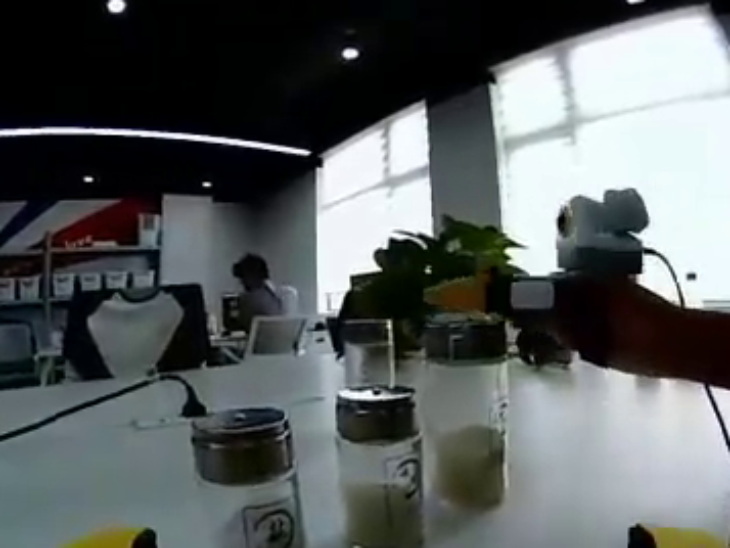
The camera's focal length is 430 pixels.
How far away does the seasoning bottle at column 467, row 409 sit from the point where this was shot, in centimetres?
Around 24.8 cm.
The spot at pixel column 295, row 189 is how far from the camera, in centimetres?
Roughly 496.7 cm from the viewpoint.
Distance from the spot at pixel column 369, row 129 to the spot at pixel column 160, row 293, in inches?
I get 124.0 in.
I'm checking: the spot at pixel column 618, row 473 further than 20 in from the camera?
No.
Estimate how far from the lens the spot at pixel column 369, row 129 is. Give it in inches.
Approximately 155.2 in.
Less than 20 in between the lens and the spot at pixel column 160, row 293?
No.
